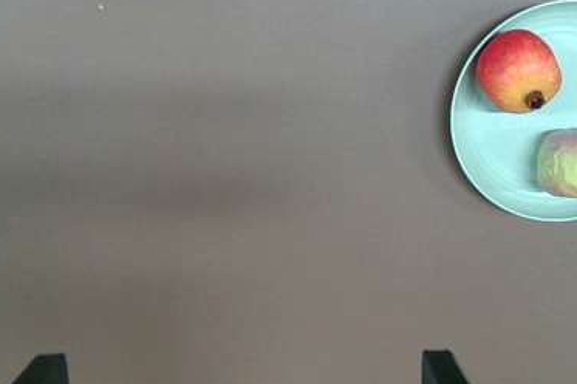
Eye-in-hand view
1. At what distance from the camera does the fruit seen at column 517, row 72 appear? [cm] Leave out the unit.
54.8
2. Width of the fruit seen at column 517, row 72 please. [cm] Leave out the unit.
7.7
